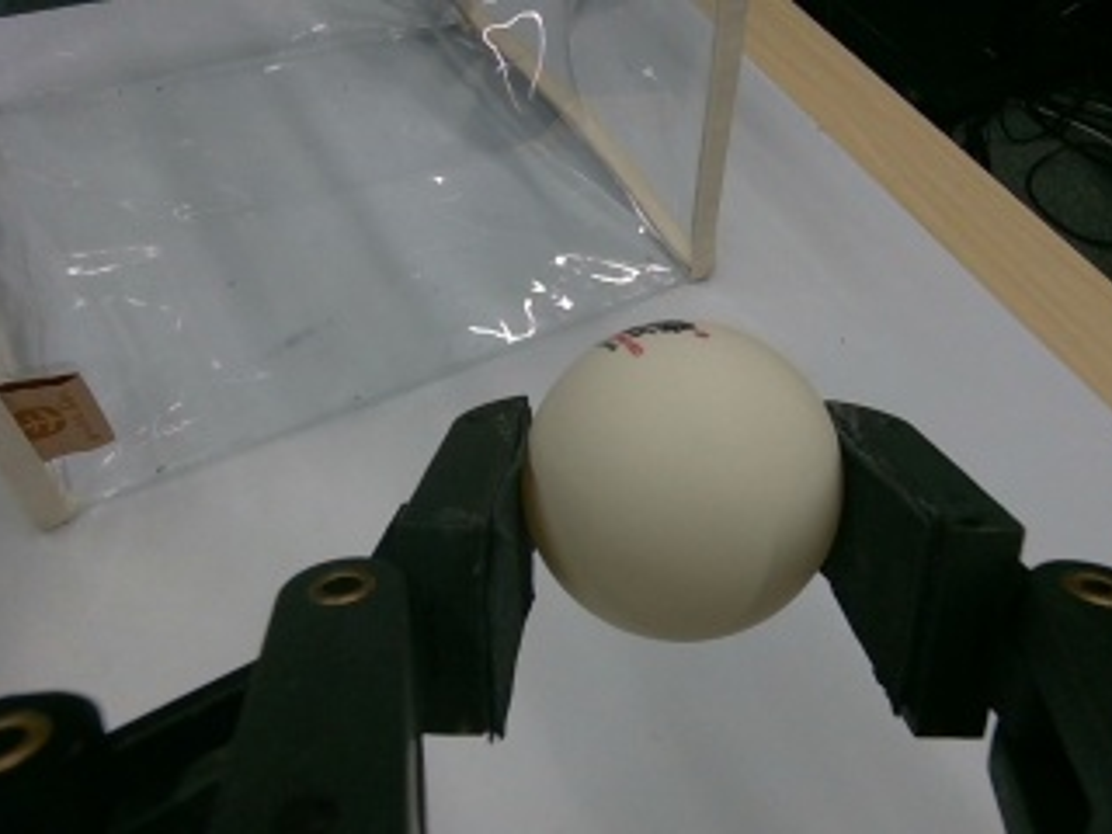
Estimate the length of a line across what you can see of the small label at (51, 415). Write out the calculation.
Real span ~ 2.1 cm
Opposite edges: (26, 432), (90, 389)
Span in the image = sqrt((90 - 26)**2 + (432 - 389)**2) = 77 px
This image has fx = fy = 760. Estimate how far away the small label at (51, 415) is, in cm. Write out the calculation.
Distance from the camera = focal length * real span / span in the image = 760 * 2.1 / 77 = 20.7 cm
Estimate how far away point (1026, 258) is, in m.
0.383
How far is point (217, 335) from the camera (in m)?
0.268
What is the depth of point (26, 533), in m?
0.221
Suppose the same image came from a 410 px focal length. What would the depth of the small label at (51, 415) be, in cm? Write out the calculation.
Distance from the camera = focal length * real span / span in the image = 410 * 2.1 / 77 = 11.2 cm
